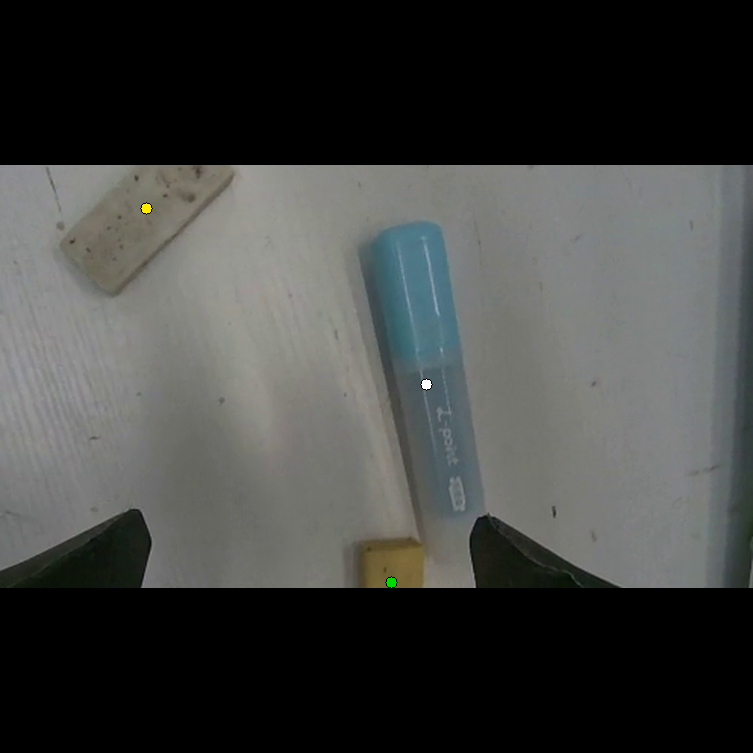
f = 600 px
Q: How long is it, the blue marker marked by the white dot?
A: 12 centimeters
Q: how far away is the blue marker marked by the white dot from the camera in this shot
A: 20 centimeters
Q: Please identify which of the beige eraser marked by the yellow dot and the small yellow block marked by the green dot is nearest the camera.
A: the beige eraser
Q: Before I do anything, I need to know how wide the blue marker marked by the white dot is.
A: 2 centimeters
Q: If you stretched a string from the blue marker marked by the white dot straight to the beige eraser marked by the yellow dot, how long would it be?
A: 10 centimeters
